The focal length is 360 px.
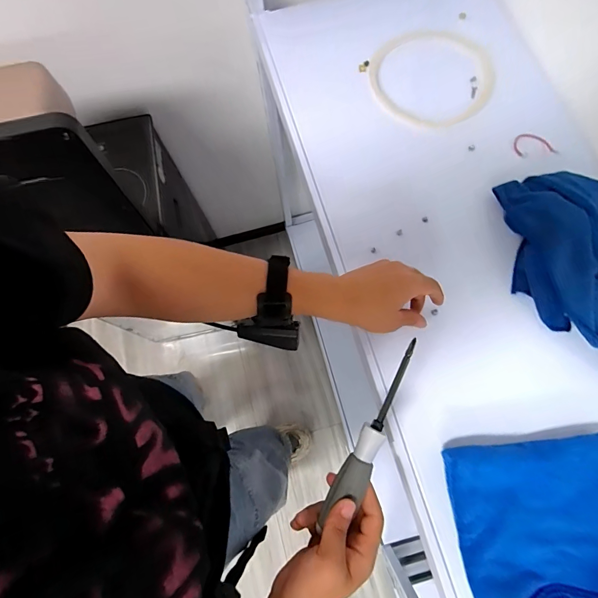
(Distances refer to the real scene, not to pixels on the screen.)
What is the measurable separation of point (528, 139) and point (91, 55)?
2.441ft

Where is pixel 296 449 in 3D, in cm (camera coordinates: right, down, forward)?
(-0.7, 49.7, 119.7)

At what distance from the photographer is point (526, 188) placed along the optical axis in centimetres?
47.2

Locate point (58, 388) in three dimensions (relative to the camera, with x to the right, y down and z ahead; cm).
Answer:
(-16.7, 6.2, 25.3)

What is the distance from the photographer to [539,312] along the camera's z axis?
45.6 cm

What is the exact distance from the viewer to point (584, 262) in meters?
0.429

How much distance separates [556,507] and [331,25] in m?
0.819

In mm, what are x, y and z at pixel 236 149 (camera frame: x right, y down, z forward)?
(-169, -401, 979)

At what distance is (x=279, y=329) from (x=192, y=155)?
725 millimetres

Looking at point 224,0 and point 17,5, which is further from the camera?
point 224,0

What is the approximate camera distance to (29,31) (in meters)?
0.579

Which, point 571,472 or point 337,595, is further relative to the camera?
point 571,472

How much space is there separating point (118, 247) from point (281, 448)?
0.940 m

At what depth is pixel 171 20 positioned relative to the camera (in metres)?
0.635

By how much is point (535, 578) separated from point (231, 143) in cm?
100.1

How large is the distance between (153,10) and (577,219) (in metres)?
0.711

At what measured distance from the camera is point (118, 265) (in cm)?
32.9

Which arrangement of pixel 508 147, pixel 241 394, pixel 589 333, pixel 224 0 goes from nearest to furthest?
pixel 589 333, pixel 508 147, pixel 224 0, pixel 241 394

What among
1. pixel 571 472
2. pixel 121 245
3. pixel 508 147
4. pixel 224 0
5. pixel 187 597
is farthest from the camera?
pixel 224 0

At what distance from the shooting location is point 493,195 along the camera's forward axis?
0.498 meters

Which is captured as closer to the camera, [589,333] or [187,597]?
[187,597]

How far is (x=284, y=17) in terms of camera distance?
648 millimetres

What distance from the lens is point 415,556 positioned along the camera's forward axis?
105.8 centimetres
